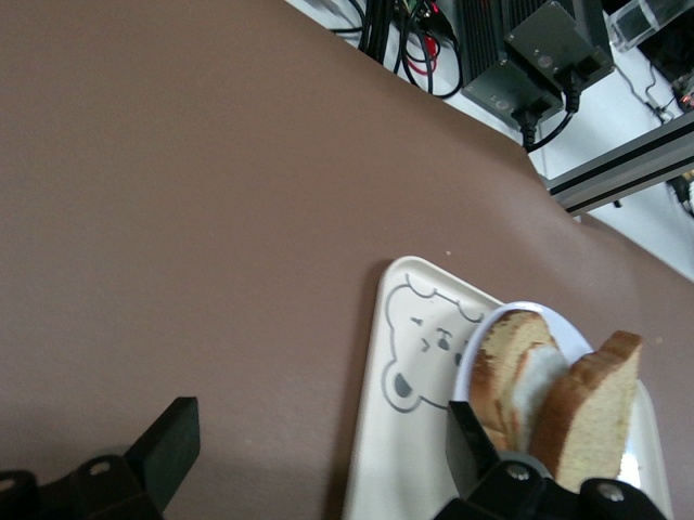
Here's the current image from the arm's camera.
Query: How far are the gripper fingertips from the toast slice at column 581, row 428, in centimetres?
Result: My estimate: 17.4 cm.
